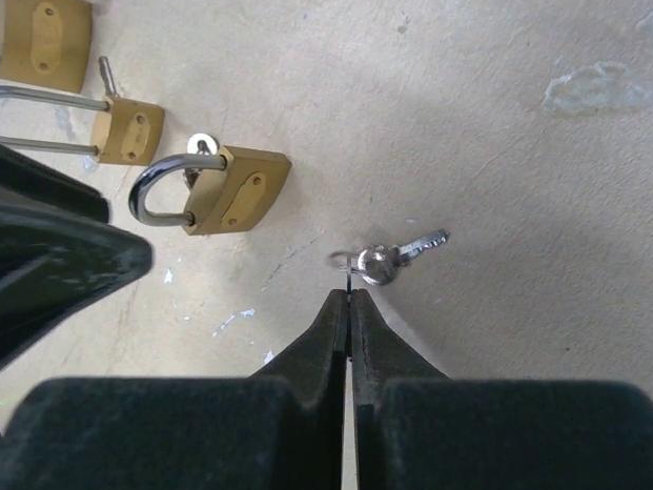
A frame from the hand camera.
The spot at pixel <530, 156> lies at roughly 0.13 m from the camera.
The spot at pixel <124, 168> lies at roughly 0.24 m from the camera.
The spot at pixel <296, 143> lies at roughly 0.18 m from the camera.
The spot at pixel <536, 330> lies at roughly 0.13 m from the camera.
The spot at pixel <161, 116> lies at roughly 0.22 m from the camera.
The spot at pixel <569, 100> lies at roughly 0.12 m from the camera.
